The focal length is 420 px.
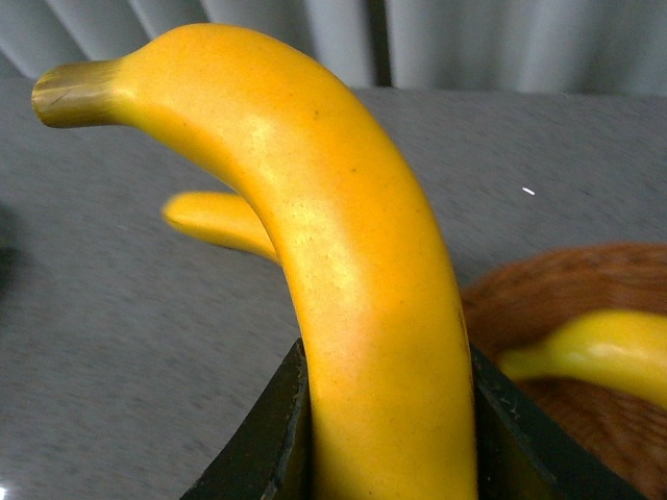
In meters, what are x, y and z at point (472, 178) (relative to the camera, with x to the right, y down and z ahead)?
(0.104, -0.058, 0.313)

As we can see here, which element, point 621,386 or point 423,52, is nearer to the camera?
point 621,386

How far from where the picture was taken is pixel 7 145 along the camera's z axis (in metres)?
0.464

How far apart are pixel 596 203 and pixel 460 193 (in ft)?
0.293

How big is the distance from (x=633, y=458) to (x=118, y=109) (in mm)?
249

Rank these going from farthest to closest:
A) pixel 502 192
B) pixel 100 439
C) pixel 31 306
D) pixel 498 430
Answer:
pixel 31 306 → pixel 502 192 → pixel 100 439 → pixel 498 430

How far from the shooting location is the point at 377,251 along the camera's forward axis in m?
0.075

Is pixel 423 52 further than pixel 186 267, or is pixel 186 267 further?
pixel 423 52

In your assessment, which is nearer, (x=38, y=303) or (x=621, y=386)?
(x=621, y=386)

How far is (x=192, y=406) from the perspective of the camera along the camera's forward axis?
0.256 m

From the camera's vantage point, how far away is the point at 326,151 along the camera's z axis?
0.078 m

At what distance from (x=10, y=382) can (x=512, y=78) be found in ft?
1.542

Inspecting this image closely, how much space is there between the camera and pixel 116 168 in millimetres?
402

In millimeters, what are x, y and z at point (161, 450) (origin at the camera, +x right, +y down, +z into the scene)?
(-103, 116, 244)

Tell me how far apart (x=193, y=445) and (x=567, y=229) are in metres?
0.269

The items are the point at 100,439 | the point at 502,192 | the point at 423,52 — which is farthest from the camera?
the point at 423,52

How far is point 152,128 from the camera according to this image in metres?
0.096

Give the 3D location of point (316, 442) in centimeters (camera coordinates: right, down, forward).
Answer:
(-0.3, 3.5, 7.7)

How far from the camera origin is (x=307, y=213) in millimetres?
78

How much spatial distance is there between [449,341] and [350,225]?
0.028m

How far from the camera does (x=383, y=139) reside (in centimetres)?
8.4

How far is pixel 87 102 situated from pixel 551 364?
0.692 feet

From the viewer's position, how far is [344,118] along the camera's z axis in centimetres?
8.1
